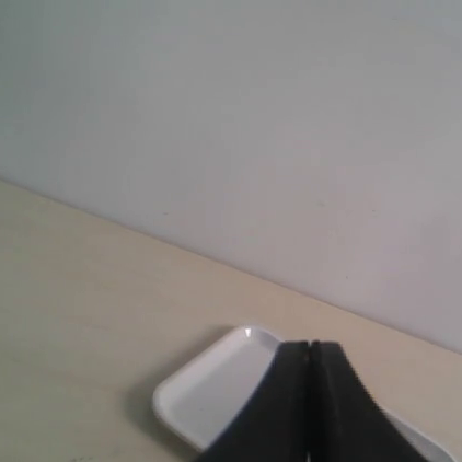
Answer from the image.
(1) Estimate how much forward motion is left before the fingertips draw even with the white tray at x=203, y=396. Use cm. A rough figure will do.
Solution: Close to 28 cm.
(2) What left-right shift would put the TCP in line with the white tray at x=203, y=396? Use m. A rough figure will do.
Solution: 0.09 m left, roughly.
